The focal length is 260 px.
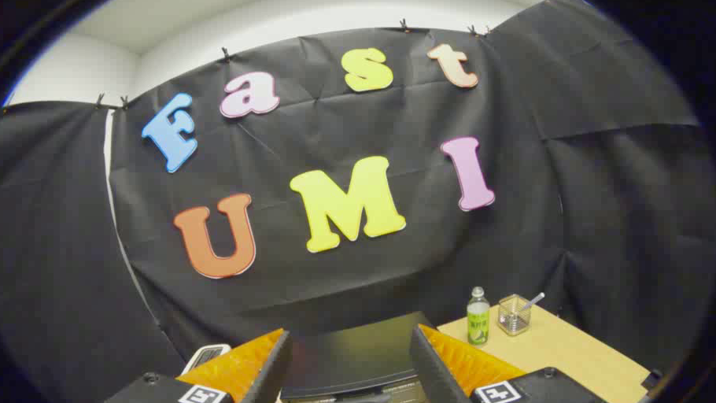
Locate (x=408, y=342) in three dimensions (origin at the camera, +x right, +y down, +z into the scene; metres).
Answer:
(0.113, 0.341, 0.466)

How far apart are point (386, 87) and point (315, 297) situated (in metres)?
0.997

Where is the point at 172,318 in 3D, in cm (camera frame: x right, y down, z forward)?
(-77.0, 51.5, 75.1)

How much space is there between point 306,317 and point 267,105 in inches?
37.68

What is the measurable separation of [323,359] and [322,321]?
1.291 feet

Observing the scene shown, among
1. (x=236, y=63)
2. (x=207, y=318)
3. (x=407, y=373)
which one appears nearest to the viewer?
(x=407, y=373)

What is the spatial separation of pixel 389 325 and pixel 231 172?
0.806 metres

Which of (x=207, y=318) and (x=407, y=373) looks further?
(x=207, y=318)

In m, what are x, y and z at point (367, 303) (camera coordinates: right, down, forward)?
(0.034, 0.412, 0.848)

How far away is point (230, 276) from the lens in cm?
81.6

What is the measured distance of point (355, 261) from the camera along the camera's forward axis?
0.871m

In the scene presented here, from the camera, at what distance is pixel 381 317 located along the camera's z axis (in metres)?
0.847

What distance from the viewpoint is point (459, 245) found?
0.902 metres

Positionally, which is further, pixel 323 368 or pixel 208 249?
pixel 208 249

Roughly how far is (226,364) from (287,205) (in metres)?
0.836

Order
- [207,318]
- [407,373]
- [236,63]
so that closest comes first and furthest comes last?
[407,373] → [207,318] → [236,63]

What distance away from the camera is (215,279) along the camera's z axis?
2.646ft

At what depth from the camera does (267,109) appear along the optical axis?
36.89 inches

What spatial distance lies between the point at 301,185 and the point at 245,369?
0.859m

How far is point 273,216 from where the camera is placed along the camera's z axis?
0.879 m

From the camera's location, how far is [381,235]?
0.893m

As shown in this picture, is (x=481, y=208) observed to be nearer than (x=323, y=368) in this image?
No

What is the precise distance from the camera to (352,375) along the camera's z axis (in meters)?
0.376
